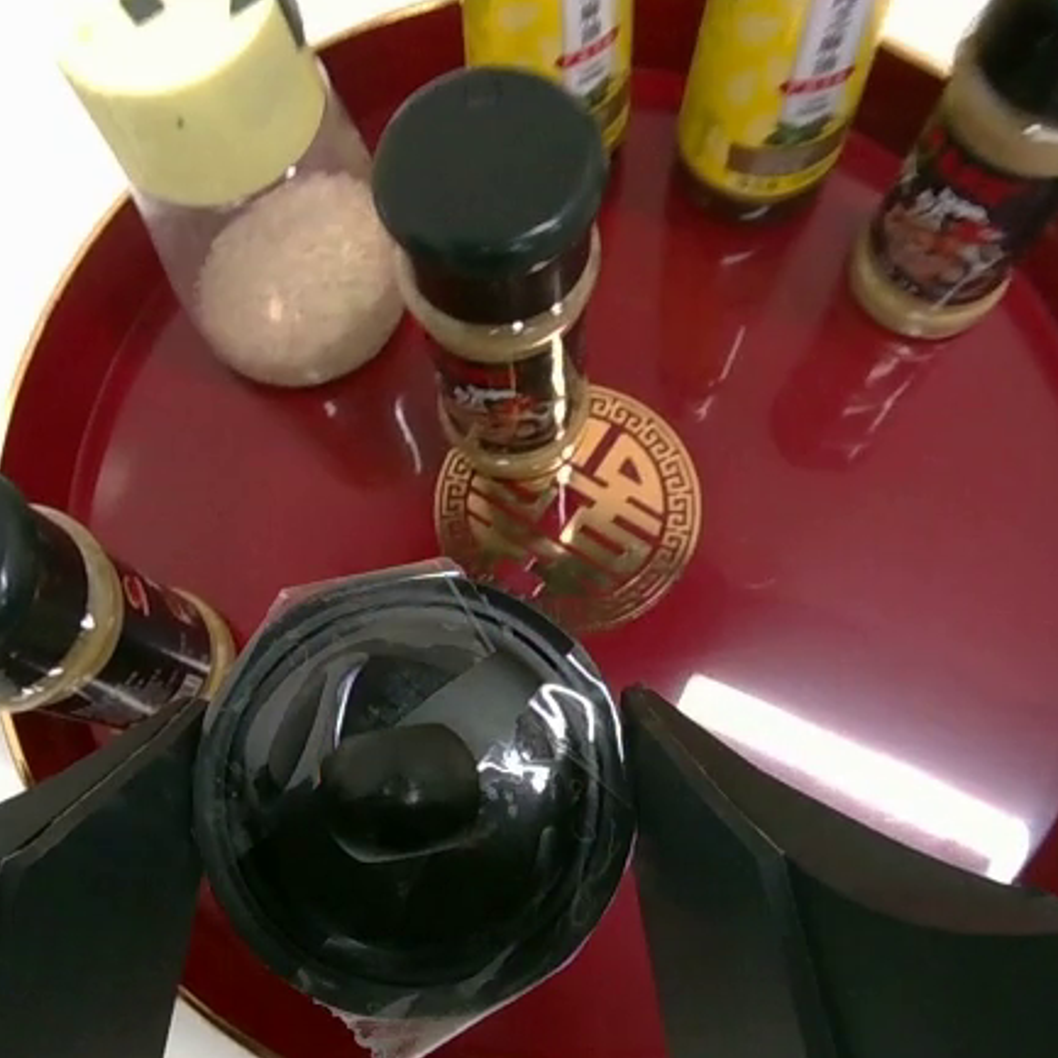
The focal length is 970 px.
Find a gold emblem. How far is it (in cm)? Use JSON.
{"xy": [582, 514], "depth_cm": 25.6}
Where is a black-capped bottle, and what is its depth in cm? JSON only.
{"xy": [409, 817], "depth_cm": 10.4}
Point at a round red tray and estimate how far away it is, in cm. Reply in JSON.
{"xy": [1032, 609], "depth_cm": 23.6}
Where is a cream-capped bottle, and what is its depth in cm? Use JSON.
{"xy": [250, 167], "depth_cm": 19.4}
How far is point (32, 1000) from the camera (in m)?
0.084
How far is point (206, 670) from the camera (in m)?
0.238
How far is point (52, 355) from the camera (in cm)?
26.4
